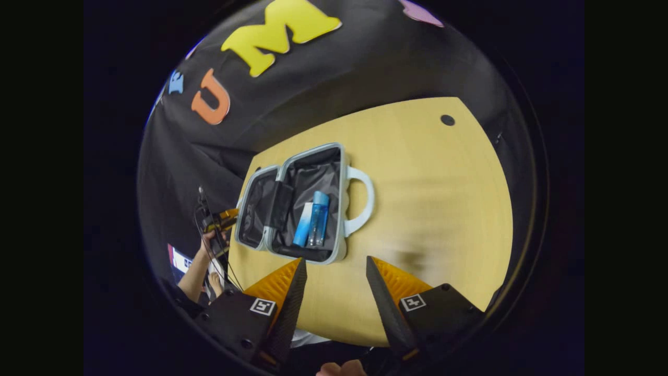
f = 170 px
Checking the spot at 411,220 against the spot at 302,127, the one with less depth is the spot at 411,220.
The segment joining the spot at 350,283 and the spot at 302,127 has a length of 751 mm.
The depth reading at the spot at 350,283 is 388 mm.
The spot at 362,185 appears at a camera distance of 473 mm.
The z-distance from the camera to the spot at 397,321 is 63 mm.
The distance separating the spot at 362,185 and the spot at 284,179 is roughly 261 mm.
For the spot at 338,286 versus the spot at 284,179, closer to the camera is the spot at 338,286.
